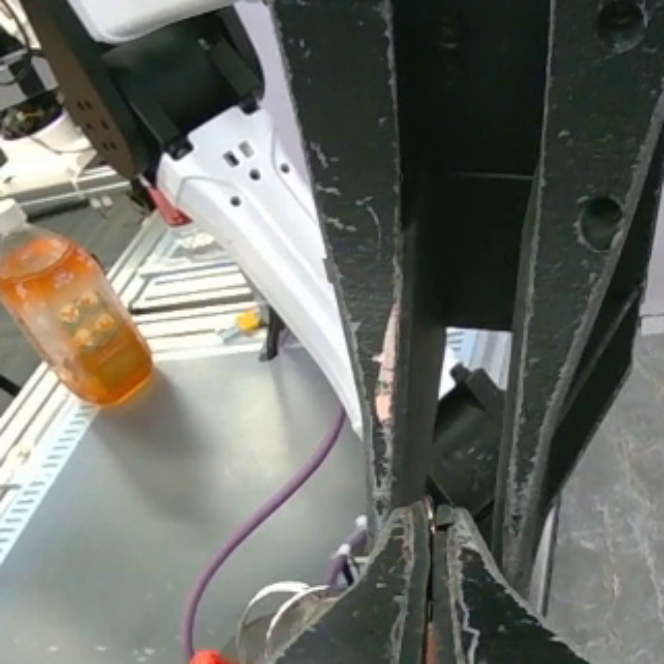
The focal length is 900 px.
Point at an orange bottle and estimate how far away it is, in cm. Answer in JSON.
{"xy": [61, 298], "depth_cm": 77.9}
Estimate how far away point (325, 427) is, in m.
0.75
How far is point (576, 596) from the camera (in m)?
0.57
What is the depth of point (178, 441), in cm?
79.5
